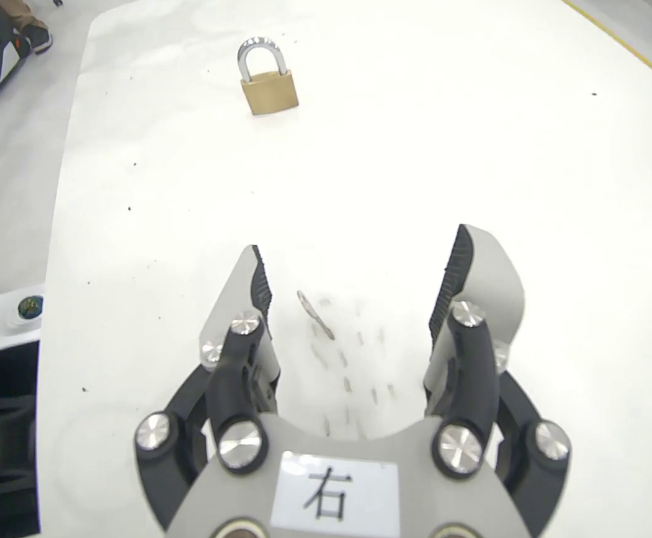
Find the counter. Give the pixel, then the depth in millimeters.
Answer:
[435, 116], 244 millimeters

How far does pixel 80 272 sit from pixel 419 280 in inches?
9.84

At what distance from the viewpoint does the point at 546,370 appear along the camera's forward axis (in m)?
0.160

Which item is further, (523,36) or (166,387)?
(523,36)

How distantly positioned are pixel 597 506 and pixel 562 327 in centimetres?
8.9

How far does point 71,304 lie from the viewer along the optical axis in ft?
0.713

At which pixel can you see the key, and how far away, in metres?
(313, 313), 0.189 metres

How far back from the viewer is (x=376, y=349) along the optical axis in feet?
0.574

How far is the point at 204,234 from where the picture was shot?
225mm

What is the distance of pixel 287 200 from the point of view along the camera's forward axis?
0.227 metres

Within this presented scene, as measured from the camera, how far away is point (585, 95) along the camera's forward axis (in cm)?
23.7

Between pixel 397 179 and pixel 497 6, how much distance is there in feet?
0.978

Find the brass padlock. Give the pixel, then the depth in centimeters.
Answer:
(267, 90), 24.9 centimeters

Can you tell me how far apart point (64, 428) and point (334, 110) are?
0.307m

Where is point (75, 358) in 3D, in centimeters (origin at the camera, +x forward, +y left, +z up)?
(20.1, 16.5, -6.0)

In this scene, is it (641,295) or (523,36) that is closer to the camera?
(641,295)

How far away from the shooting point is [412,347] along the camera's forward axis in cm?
17.3

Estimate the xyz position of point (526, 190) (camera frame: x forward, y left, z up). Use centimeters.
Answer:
(20.5, -15.1, 5.8)

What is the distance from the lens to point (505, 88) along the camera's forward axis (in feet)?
0.817

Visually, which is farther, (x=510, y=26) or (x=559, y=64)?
(x=510, y=26)
